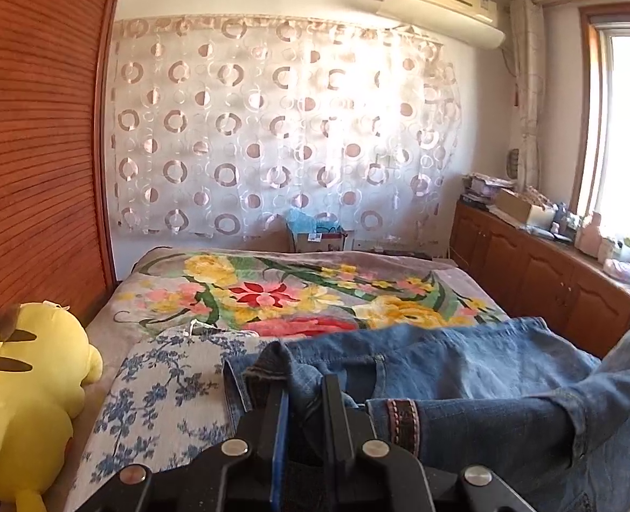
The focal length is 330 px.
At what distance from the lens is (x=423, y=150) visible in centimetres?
198.7

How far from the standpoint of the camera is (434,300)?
116.7 centimetres

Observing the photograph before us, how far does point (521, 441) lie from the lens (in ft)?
0.42

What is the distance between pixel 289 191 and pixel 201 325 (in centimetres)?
134.1

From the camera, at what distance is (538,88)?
1.59m

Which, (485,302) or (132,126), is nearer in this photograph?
(485,302)

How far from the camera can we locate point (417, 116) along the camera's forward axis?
191.3 cm

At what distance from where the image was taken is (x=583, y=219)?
1366 mm

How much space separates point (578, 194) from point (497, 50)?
118.8 centimetres

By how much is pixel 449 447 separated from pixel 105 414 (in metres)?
0.30

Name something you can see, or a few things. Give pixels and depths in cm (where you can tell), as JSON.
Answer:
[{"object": "curtain", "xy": [282, 142], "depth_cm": 187.2}, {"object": "bed", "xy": [260, 291], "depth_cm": 108.9}, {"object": "air conditioner", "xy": [440, 8]}, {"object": "louvred wooden wardrobe", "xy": [29, 156]}]

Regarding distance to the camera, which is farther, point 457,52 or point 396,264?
point 457,52

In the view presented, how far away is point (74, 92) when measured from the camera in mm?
694

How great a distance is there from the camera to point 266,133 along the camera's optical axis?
1838mm

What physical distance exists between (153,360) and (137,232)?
71.31 inches

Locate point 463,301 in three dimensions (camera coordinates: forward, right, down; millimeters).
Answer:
(1172, 567, 159)

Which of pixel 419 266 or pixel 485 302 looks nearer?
pixel 485 302

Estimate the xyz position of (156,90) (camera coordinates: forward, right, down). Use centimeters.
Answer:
(160.3, -89.3, -99.0)
